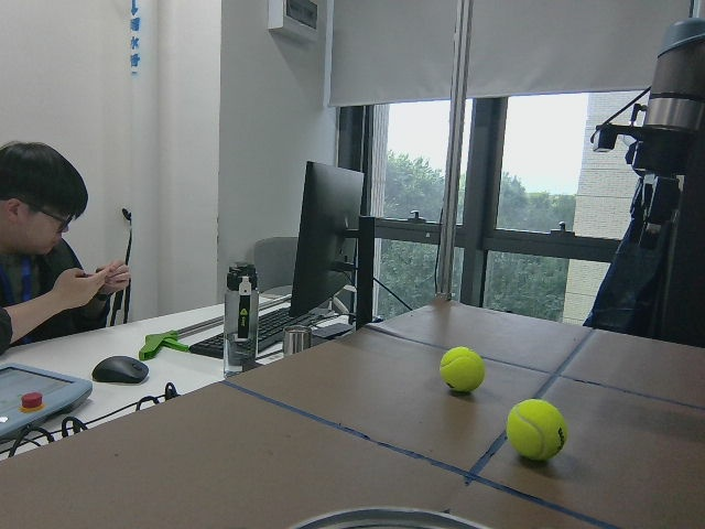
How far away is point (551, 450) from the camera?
572 mm

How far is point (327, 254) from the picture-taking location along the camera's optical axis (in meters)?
1.178

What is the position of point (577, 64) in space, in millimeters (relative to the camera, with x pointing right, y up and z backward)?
(989, 894, -2252)

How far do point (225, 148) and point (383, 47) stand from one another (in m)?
1.034

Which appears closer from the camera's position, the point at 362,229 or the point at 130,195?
the point at 362,229

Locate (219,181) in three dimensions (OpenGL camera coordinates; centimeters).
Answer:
(-60.5, 39.1, -232.8)

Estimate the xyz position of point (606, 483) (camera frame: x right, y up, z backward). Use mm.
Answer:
(274, -233, -552)

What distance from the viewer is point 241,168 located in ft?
7.987

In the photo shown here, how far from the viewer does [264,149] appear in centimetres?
254.3

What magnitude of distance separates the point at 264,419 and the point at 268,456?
0.091 metres

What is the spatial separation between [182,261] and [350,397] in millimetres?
1956

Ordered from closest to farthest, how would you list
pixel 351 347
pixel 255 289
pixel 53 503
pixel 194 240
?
pixel 53 503
pixel 351 347
pixel 255 289
pixel 194 240

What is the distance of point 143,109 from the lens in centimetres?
238.7

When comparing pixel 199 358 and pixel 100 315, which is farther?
pixel 100 315

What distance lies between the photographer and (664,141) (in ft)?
2.372

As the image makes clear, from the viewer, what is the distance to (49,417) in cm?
82.6

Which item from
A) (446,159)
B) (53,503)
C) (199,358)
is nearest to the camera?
(53,503)

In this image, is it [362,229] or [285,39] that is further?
[285,39]

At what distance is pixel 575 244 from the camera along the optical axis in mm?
2574

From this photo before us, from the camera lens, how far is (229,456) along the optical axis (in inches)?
22.30

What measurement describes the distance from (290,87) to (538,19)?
1.221 meters

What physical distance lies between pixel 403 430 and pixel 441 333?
18.52 inches

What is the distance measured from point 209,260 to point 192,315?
935mm
